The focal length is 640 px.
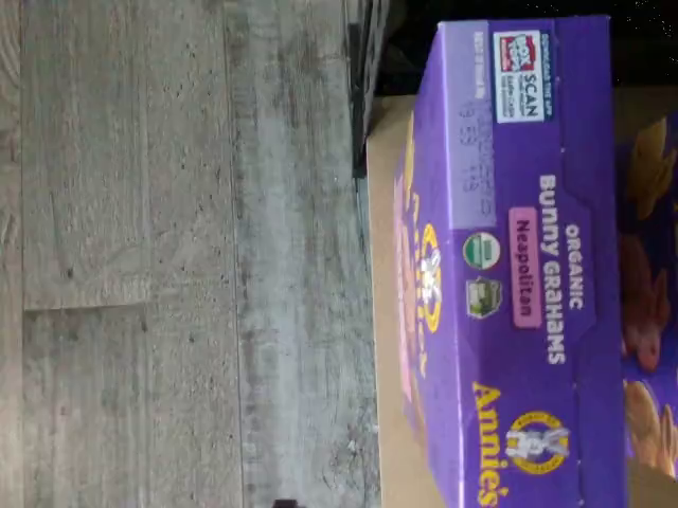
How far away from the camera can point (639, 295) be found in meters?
0.260

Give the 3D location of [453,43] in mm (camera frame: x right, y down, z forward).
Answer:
(29, -60, 173)

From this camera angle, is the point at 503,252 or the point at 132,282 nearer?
the point at 503,252

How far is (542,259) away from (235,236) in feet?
0.993

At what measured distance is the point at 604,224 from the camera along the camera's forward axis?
0.169m

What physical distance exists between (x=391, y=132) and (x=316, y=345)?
15.3cm

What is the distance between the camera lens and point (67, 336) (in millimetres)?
429

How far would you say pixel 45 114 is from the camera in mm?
444

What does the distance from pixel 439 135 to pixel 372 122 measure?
204 millimetres

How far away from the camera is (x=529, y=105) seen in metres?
0.171

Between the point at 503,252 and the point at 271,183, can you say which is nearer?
the point at 503,252

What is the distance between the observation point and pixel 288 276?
17.32 inches

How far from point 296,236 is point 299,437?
5.37 inches

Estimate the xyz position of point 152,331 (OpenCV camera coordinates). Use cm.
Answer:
(-13.2, 4.5, 43.1)

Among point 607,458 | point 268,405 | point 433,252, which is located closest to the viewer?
point 607,458

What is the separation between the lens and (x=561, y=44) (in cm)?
17.3

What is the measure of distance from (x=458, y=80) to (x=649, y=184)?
12.2 centimetres

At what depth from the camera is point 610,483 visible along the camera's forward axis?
16.5 centimetres

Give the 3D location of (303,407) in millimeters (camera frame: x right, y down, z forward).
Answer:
(-30, 96, 431)

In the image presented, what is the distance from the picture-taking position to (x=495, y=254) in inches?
6.62

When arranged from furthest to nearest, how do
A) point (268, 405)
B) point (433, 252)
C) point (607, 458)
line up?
point (268, 405)
point (433, 252)
point (607, 458)

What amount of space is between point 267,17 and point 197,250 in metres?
0.173
